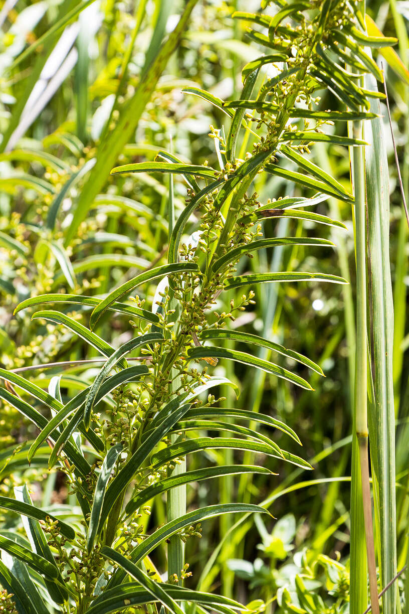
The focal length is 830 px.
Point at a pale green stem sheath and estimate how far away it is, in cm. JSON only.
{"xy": [383, 349], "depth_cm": 39.7}
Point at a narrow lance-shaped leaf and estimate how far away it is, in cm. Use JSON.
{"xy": [221, 444], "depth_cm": 34.9}
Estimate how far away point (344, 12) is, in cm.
31.9
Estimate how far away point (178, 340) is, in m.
0.354
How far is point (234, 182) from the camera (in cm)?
34.3
